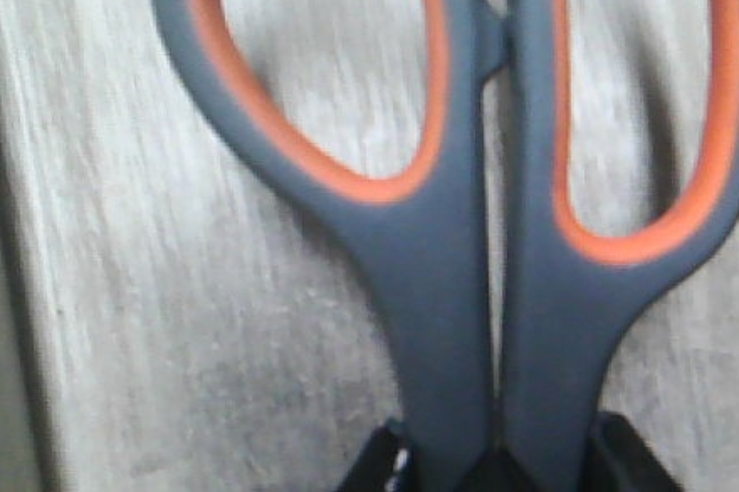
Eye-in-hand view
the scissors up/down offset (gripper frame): 6 mm up
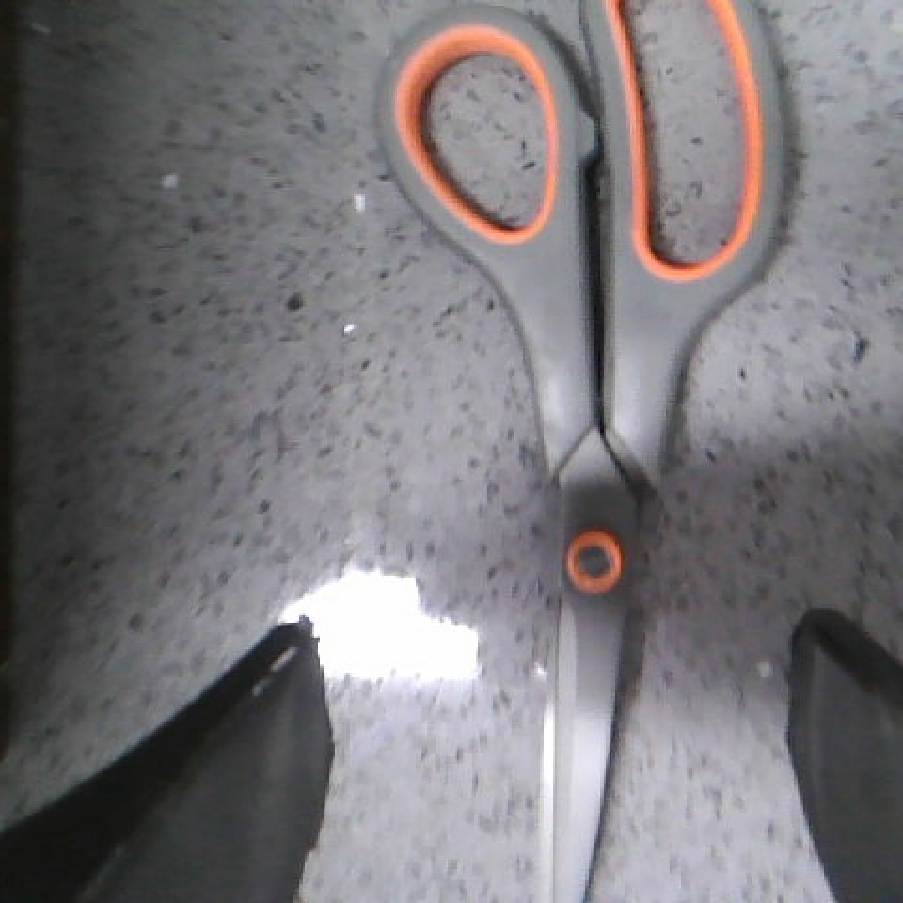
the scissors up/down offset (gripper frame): 26 mm up
